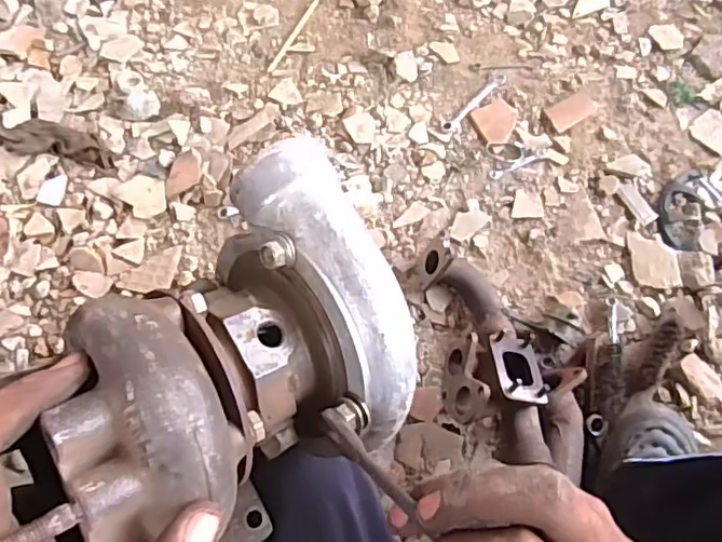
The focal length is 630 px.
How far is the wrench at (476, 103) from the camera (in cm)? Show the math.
Edges: (443, 131), (505, 75)
Physical size across the view ≈ 14.9 cm
Apparent size = √((505 - 443)² + (131 - 75)²) = 84 px
Distance from the camera = focal length · physical size / apparent size = 630 · 14.9 / 84 = 111.8 cm
